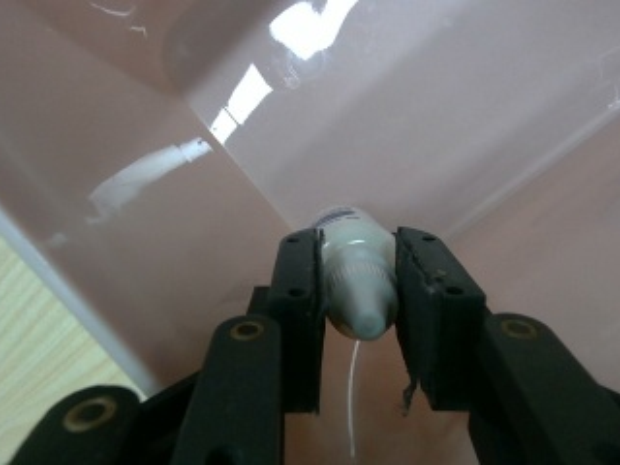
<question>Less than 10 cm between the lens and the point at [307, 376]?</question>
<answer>Yes</answer>
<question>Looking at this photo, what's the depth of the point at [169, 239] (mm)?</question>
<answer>96 mm</answer>
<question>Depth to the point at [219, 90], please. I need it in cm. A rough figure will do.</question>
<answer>18 cm</answer>
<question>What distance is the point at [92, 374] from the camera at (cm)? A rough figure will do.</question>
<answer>21 cm</answer>
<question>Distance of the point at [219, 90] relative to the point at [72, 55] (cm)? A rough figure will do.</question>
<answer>7 cm</answer>
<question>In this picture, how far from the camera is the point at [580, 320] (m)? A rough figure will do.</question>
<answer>0.18 m</answer>
